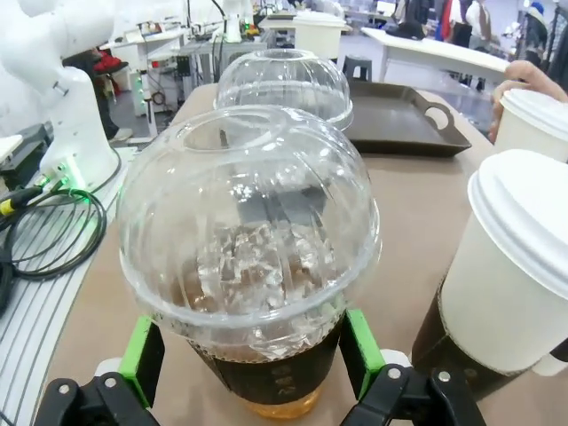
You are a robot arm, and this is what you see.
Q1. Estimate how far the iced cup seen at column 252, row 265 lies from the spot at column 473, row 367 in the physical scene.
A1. About 13 cm apart.

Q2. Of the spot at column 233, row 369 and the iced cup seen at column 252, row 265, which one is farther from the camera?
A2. That would be the spot at column 233, row 369.

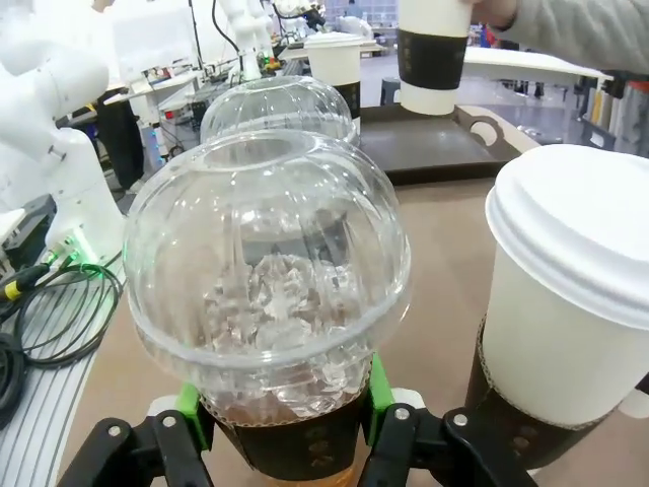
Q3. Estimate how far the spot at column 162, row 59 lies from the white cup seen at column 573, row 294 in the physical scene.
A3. About 243 cm apart.

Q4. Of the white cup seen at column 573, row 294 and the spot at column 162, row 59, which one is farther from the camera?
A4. That would be the spot at column 162, row 59.

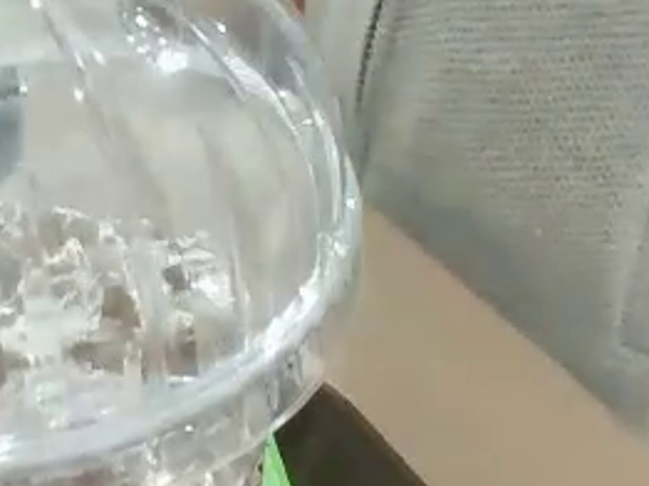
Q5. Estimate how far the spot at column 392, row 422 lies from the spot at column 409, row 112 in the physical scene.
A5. About 16 cm apart.

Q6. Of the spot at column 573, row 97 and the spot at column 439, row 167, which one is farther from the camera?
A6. That would be the spot at column 439, row 167.

